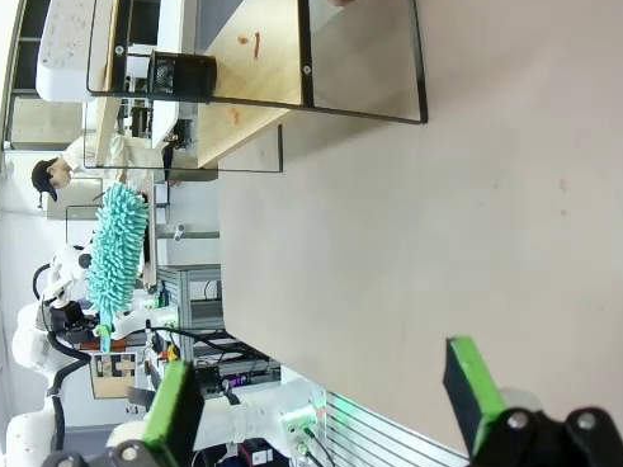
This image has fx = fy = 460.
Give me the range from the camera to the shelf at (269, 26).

approx. 48.0 cm

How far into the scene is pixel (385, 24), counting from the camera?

approx. 55.1 cm

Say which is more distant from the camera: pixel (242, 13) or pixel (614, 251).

pixel (242, 13)

